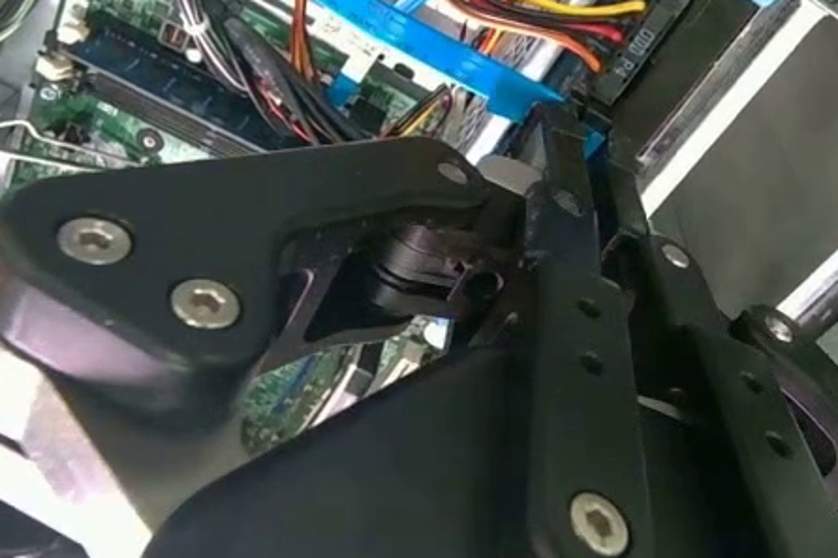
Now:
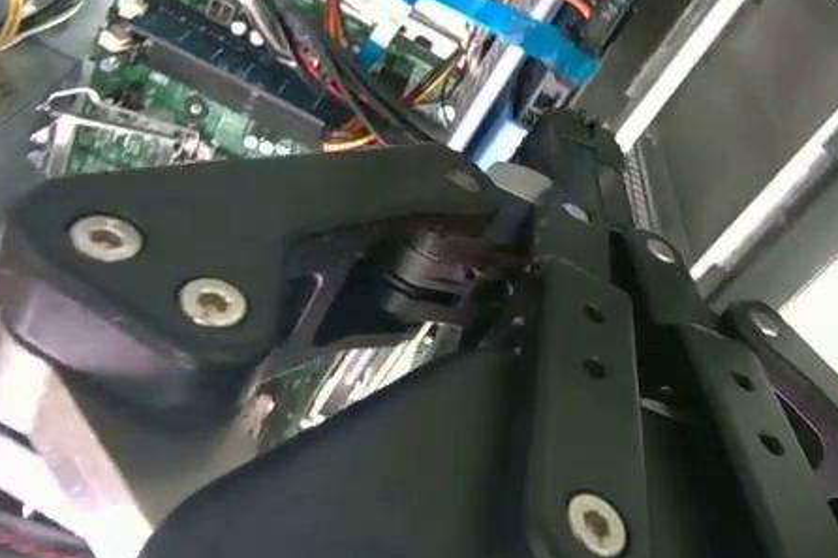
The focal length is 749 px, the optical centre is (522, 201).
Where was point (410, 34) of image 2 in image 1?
[389, 62]
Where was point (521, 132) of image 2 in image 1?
hidden
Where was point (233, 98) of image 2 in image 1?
[190, 132]
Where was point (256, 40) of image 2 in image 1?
[213, 70]
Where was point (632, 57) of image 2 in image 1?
[648, 119]
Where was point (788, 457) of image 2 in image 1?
on the gripper
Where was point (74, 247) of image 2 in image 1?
on the gripper
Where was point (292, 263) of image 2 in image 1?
on the gripper
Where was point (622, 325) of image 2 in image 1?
on the gripper
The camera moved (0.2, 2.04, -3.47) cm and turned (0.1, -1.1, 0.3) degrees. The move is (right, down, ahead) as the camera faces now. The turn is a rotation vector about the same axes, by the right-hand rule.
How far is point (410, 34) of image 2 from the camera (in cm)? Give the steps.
In image 1: (389, 62)
Lens distortion: small
Without the rotation = (389, 62) rotated by (-0.1, 1.1, -0.3) degrees = (403, 64)
Parallax in y = 64 − 34 = 30 px
Pixels from centre = 64 − 201 = -137 px
Depth = (focal length × move down − pixels from centre × move ahead) / parallax = (749 × 2.04 − (-137) × (-3.47)) / 30 = (1527.96 − 475.39) / 30 = 1052.57 / 30 = 35.1 cm
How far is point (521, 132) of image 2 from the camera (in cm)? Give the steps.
In image 1: hidden, so can't triangulate
Estimated depth ≈ 20.9 cm
